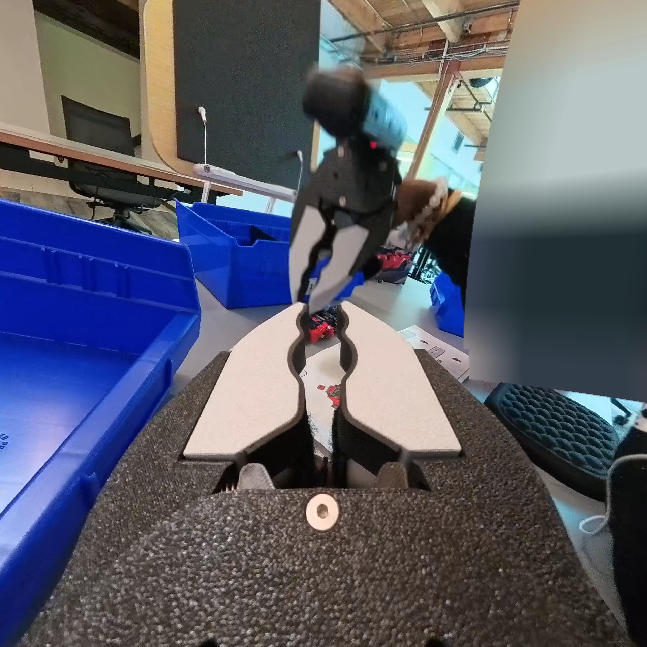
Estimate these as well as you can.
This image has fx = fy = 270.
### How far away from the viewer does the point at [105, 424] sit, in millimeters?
124 millimeters

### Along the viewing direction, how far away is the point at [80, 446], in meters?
0.113 meters

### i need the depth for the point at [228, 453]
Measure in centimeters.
6.4 centimeters

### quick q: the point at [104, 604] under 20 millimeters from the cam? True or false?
False

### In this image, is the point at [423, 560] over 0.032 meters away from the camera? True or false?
True

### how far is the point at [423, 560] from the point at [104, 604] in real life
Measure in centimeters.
4.9 centimeters

